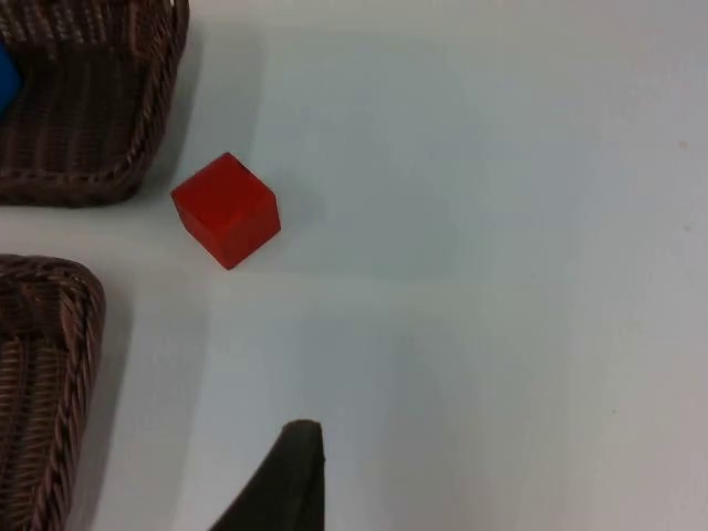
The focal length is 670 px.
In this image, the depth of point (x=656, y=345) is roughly 17.5 in.
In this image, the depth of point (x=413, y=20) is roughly 22.9 in.
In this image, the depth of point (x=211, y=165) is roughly 17.9 in.
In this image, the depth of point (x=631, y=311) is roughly 17.9 in.
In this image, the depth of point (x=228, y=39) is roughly 22.5 in.
